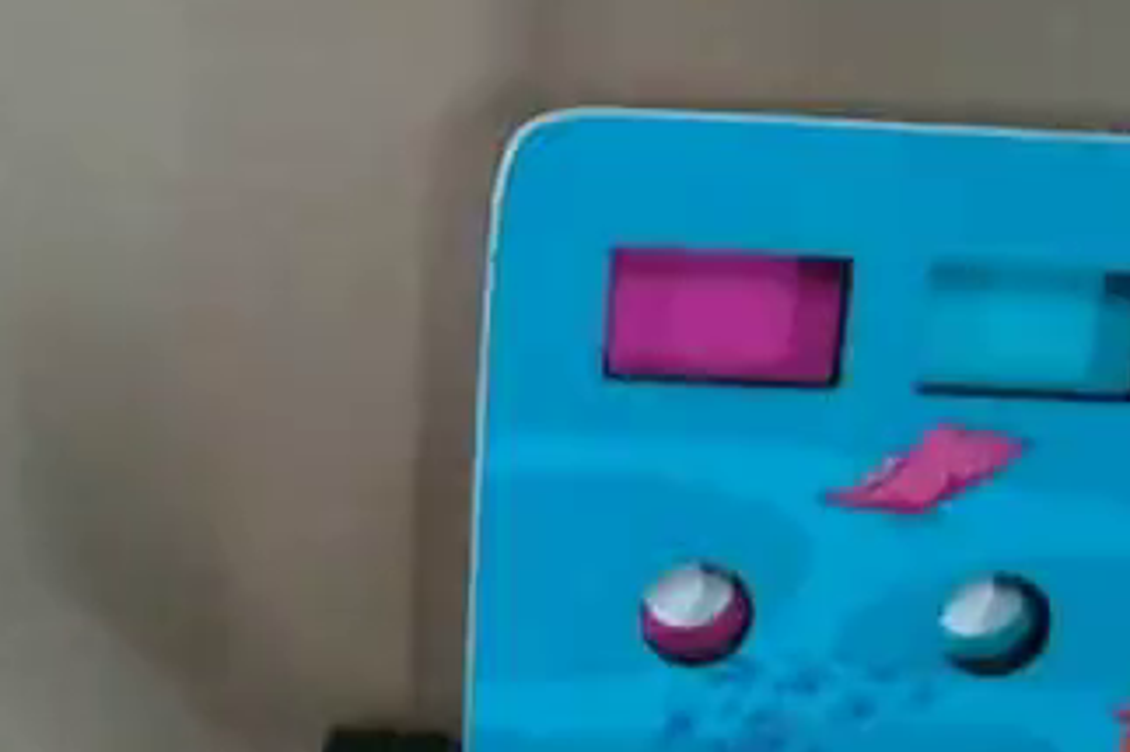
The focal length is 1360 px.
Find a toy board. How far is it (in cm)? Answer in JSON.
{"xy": [1026, 575], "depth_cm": 14.2}
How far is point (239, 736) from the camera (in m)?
0.155
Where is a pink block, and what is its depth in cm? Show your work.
Pixel: (690, 313)
Endpoints: (611, 311), (841, 322)
Size in the image = √((841 − 611)² + (322 − 311)²) = 230 px
Real size ≈ 2.3 cm
Distance = focal length × real size / size in the image = 1360 × 2.3 / 230 = 13.6 cm
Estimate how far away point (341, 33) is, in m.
0.136
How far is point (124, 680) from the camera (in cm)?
15.3
